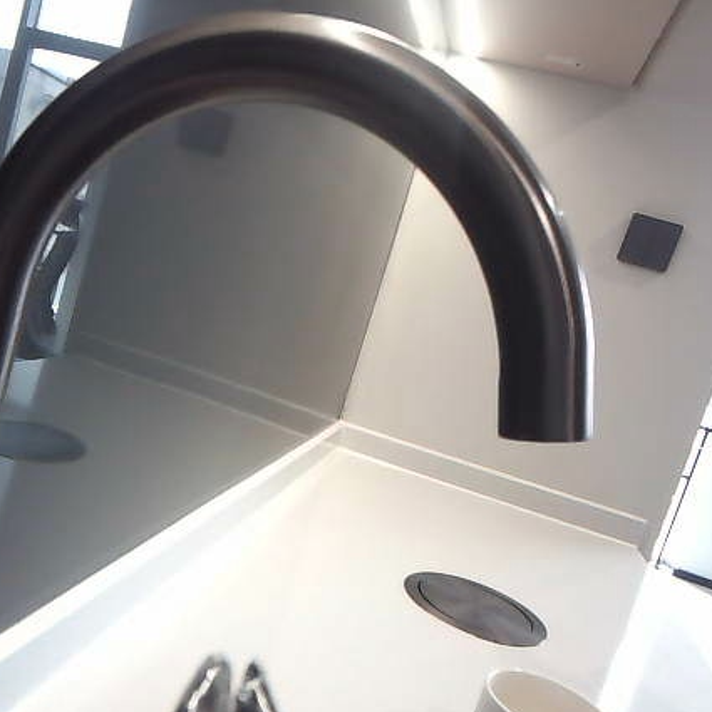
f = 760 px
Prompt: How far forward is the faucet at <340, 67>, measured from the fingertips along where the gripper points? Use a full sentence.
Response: The forward distance from the fingertips along the gripper's pointing direction to the faucet at <340, 67> is 15.3 cm.

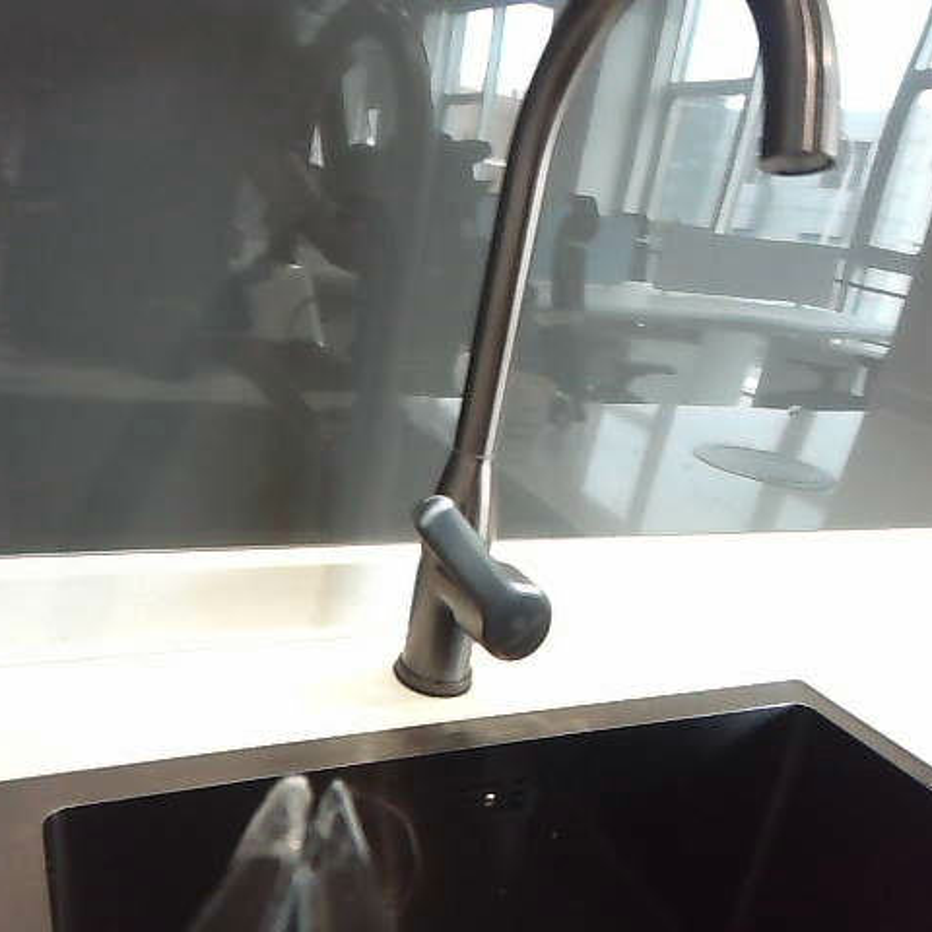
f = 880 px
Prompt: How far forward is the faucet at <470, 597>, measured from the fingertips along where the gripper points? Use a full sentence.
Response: The forward distance from the fingertips along the gripper's pointing direction to the faucet at <470, 597> is 28.7 cm.

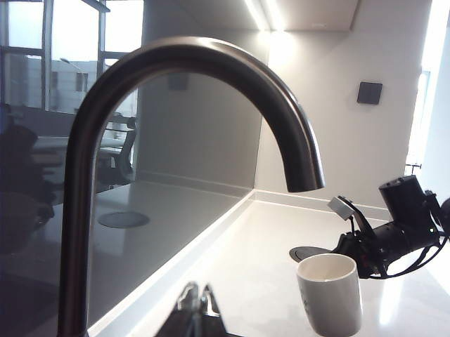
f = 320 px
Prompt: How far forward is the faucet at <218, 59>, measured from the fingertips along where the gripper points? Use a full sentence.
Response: The forward distance from the fingertips along the gripper's pointing direction to the faucet at <218, 59> is 14.9 cm.

